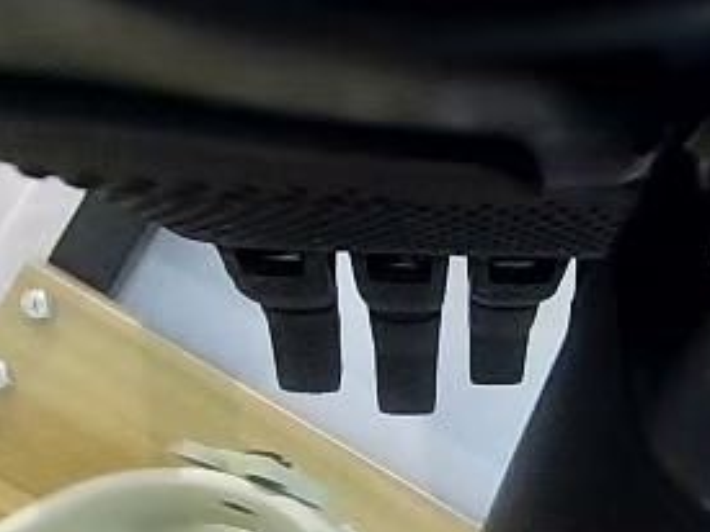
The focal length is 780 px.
From where the picture was taken, the spot at 569,21 is about 4.9 cm away.
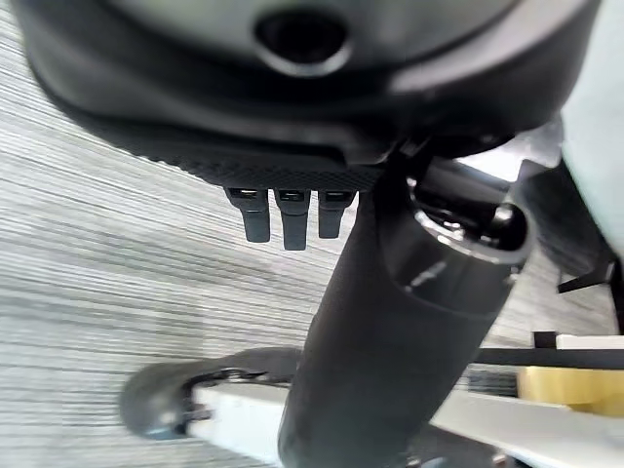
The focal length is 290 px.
From where the picture was taken, the spot at 546,150 is about 6.1 cm away.
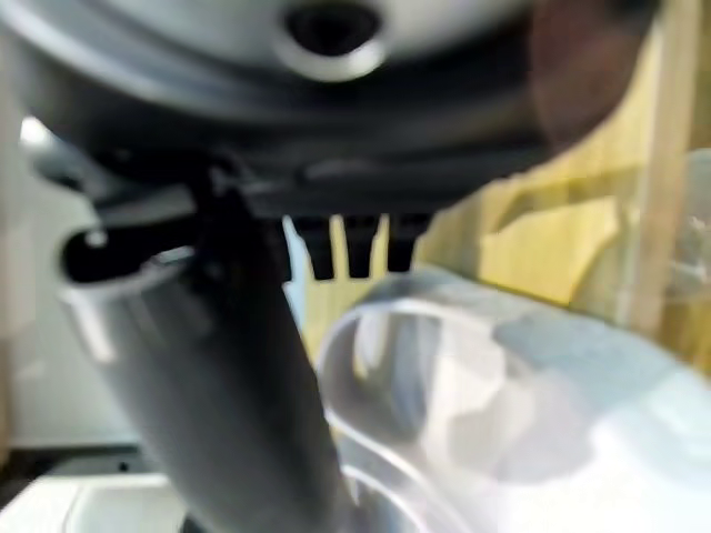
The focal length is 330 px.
From where the picture was taken, the spot at 497,284 is about 13.1 cm away.
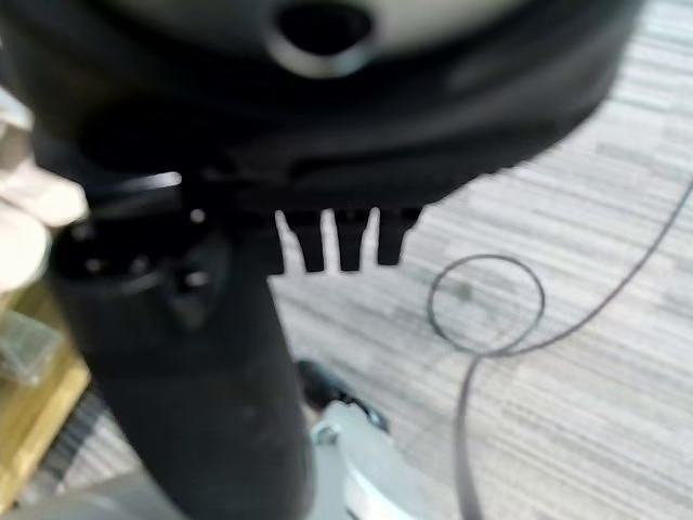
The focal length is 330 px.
From where the picture was taken, the spot at 296,48 is about 3.9 cm away.
